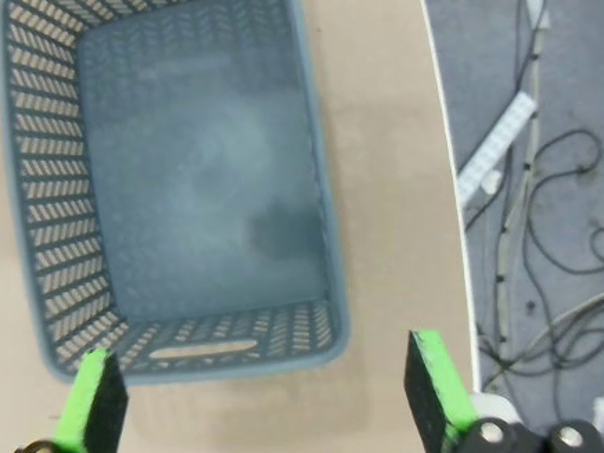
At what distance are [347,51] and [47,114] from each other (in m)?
0.257

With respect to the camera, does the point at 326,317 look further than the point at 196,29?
No

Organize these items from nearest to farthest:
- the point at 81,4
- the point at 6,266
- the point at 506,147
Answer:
the point at 81,4 → the point at 6,266 → the point at 506,147

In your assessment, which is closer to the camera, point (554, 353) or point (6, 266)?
point (6, 266)

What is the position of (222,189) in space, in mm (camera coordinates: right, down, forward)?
(-69, -32, 431)

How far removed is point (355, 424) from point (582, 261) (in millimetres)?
1134

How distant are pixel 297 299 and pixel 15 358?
30.7 cm

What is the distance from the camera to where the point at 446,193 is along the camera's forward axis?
42.5cm

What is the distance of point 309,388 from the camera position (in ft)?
1.473

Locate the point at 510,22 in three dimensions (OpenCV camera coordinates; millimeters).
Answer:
(579, -561, 1237)

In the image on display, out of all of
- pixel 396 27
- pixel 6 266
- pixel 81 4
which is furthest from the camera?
pixel 6 266

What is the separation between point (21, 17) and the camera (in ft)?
1.071

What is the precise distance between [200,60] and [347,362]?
29.9cm

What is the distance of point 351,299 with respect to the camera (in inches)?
17.24

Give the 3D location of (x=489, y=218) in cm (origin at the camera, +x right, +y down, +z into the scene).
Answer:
(50.4, -2.2, 129.1)

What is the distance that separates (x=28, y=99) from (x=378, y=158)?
29.1cm

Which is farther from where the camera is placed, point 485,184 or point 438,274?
point 485,184

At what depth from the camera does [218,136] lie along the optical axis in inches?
16.78

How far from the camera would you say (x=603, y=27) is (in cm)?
122.1

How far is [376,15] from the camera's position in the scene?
41.2 centimetres

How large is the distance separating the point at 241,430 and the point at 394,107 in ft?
1.081

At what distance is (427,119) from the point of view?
1.376 ft

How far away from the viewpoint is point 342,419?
1.478ft
